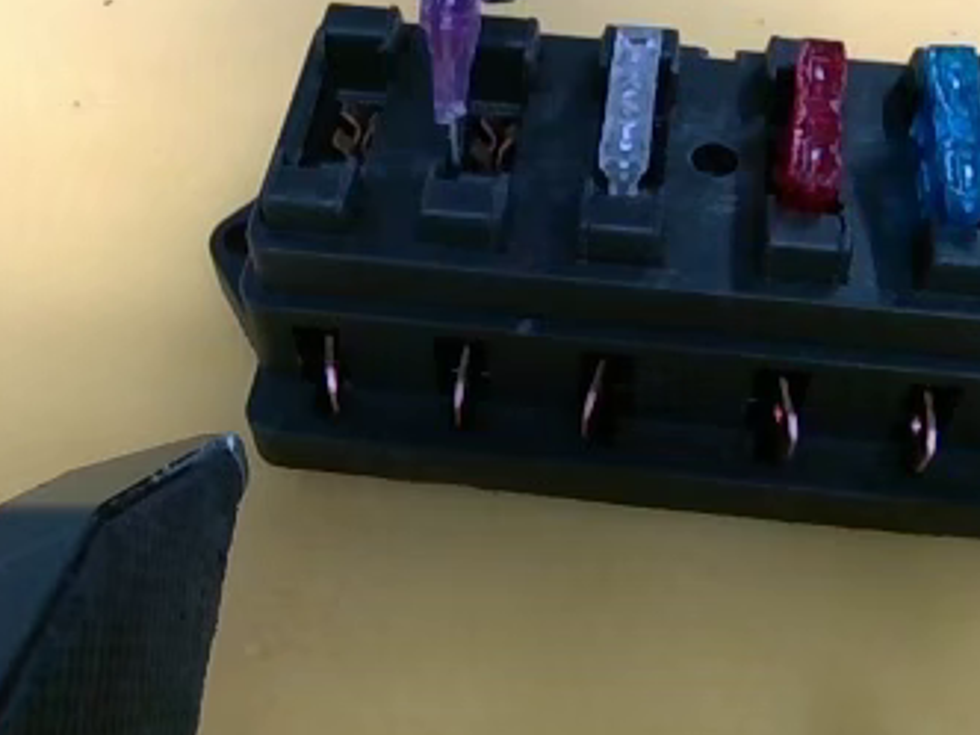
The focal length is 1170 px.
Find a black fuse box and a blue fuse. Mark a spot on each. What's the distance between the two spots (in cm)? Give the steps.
Black fuse box: pixel (485, 323), depth ≈ 11.4 cm
Blue fuse: pixel (957, 184), depth ≈ 10.8 cm
Difference across the image ≈ 4.6 cm
Depth difference = 11.4 − 10.8 = 0.6 cm
Straight-line distance = √(difference across the image² + depth difference²) = √(4.6² + 0.6²) = 4.6 cm
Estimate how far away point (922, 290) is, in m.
0.109
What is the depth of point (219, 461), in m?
0.097
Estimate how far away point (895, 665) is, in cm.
11.7
